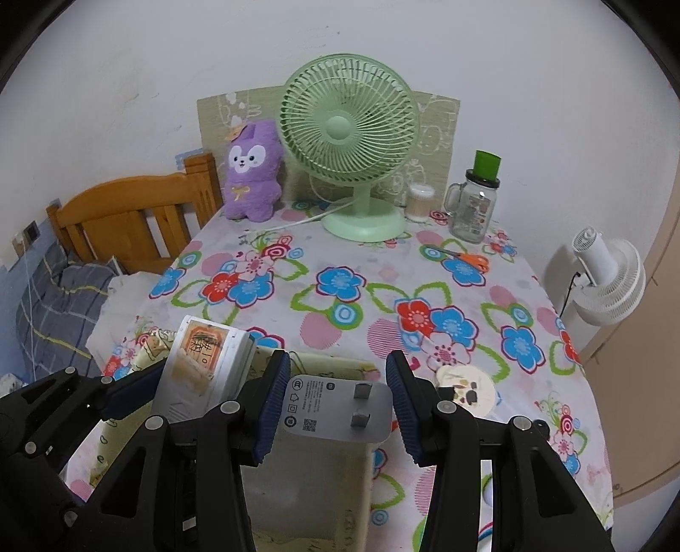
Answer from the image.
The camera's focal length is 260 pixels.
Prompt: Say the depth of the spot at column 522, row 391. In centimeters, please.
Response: Approximately 24.5 cm.

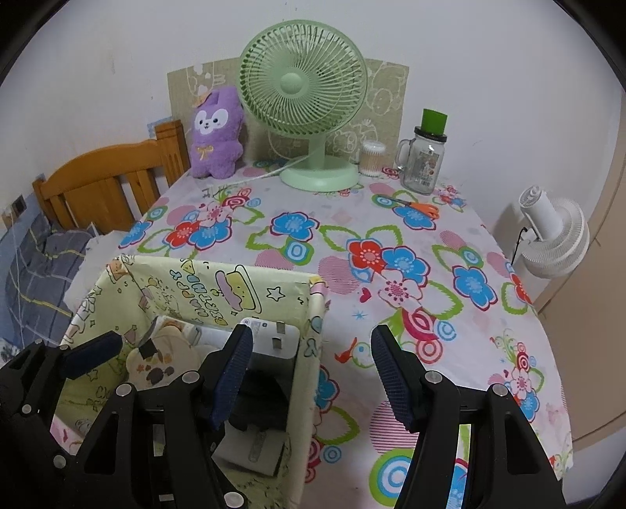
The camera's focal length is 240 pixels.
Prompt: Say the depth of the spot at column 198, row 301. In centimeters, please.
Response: Approximately 19.1 cm.

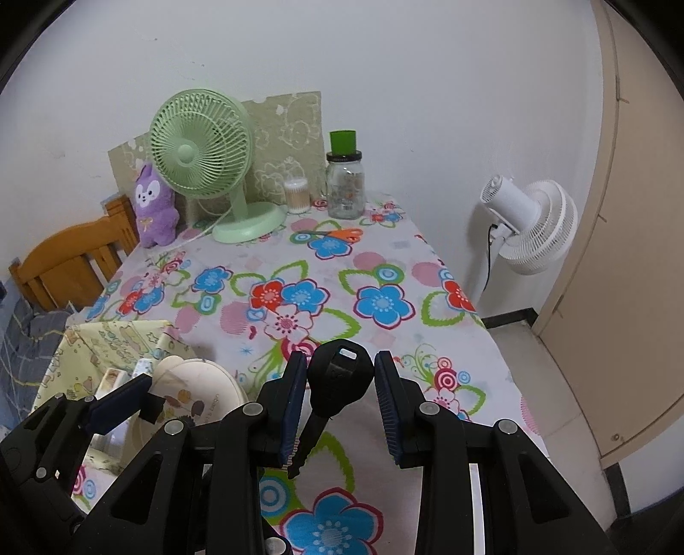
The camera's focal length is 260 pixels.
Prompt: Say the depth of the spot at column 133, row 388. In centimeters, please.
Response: Approximately 10.8 cm.

